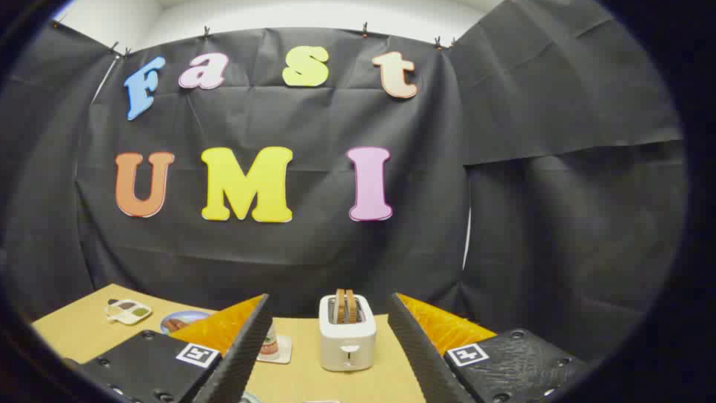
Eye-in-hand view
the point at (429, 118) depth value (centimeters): 88.3
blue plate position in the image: (178, 321)
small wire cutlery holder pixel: Small wire cutlery holder not visible
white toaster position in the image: (347, 341)
